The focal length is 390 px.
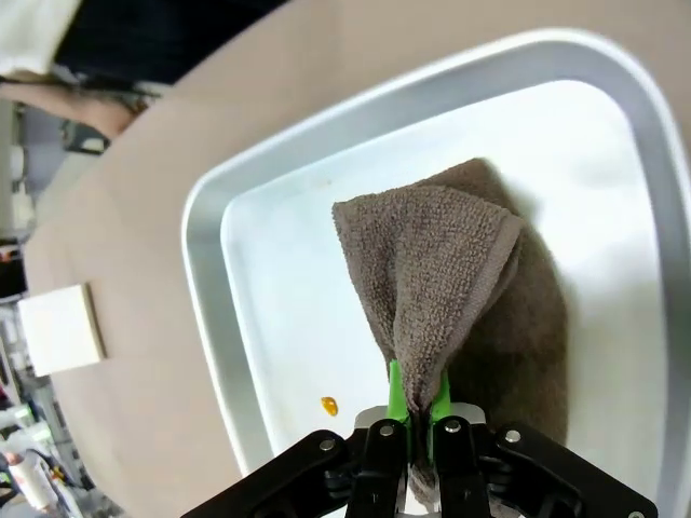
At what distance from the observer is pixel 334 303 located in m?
0.227

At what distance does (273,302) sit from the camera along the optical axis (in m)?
0.255

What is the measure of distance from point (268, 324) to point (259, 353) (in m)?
0.025

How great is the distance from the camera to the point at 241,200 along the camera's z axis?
256 mm

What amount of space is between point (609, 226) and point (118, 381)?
52.2cm

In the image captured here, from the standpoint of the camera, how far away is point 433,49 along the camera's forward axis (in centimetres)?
17.2

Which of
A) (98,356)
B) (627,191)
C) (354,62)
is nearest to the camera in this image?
(627,191)

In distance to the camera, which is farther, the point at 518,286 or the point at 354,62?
the point at 354,62

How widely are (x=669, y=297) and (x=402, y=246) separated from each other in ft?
0.400

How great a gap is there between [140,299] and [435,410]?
0.340m

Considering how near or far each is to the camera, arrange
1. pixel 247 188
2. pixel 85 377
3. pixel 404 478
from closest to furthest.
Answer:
pixel 404 478, pixel 247 188, pixel 85 377

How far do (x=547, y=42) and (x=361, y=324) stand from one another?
0.172 metres

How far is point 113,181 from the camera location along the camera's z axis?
1.199 ft

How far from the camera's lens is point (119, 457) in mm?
511

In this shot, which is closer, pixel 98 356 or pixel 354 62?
pixel 354 62

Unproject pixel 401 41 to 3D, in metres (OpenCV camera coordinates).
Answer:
(0.032, -0.120, 0.181)

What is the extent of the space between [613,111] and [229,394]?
0.286 meters

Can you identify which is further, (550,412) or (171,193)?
(171,193)

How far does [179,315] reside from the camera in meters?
0.321

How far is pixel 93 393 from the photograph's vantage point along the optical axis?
515 millimetres

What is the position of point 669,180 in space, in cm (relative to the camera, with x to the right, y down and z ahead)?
(13.8, -3.8, 12.0)

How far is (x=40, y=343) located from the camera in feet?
1.334

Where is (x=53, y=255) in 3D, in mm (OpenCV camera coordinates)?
(-475, -26, 533)
